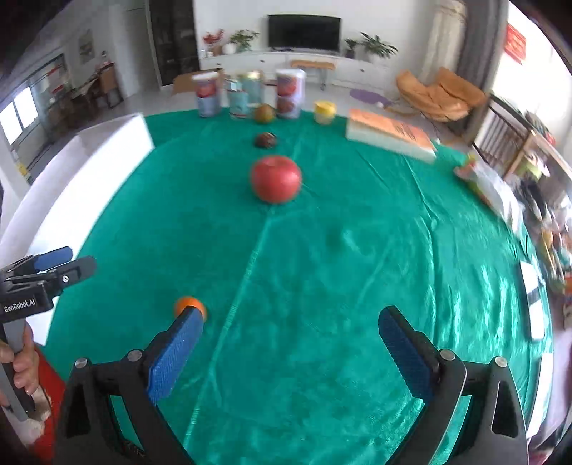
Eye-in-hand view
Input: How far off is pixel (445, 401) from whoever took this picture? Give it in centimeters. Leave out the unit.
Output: 4.1
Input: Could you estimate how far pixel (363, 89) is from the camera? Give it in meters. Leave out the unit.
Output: 2.020
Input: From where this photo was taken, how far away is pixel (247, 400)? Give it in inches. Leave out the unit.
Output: 6.9
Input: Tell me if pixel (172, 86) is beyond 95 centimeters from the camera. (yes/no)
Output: yes
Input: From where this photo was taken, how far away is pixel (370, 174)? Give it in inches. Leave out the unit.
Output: 14.0
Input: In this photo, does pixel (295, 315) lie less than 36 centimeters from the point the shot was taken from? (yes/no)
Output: yes
